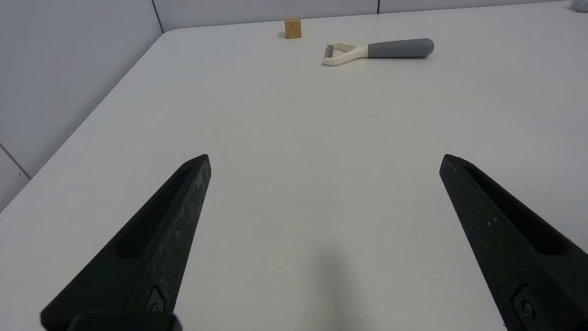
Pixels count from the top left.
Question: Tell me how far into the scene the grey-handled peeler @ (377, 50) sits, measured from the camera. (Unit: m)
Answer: 0.414 m

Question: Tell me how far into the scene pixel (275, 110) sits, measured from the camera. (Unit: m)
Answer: 0.341 m

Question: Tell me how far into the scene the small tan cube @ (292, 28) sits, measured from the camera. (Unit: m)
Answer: 0.499 m

